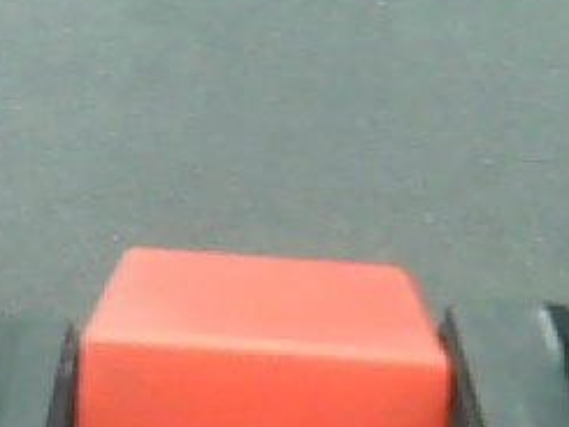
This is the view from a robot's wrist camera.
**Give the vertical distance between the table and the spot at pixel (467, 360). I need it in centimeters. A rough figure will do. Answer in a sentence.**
It's 26 centimetres up.

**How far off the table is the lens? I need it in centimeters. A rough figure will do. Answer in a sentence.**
The camera is at 34 centimetres.

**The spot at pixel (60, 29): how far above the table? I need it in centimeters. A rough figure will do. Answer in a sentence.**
It's 0 centimetres up.

